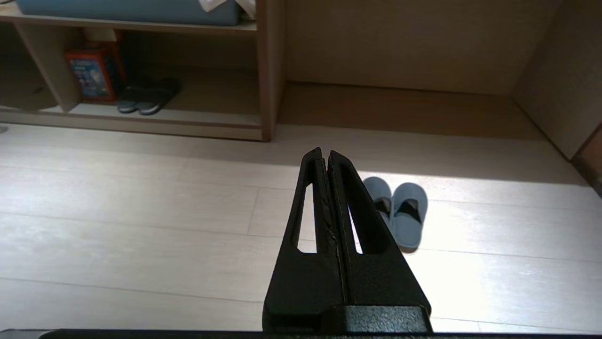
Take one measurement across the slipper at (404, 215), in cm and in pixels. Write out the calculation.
Physical size ~ 9.8 cm
Edge pixels: (392, 215), (425, 217)
Size in the image = sqrt((425 - 392)**2 + (217 - 215)**2) = 33 px
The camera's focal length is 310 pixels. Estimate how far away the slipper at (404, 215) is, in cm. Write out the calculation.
Distance from the camera = focal length * physical size / size in the image = 310 * 9.8 / 33 = 92.1 cm
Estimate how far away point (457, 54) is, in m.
1.43
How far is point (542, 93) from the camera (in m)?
1.32
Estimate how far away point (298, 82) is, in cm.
158.4
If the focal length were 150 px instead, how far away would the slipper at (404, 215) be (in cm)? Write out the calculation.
Distance from the camera = focal length * physical size / size in the image = 150 * 9.8 / 33 = 44.5 cm
